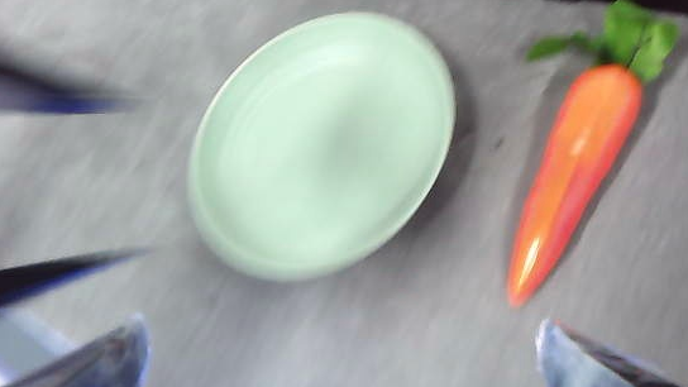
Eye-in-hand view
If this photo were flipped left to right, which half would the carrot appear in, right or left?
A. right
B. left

B.

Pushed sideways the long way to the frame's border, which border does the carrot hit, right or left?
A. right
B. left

B.

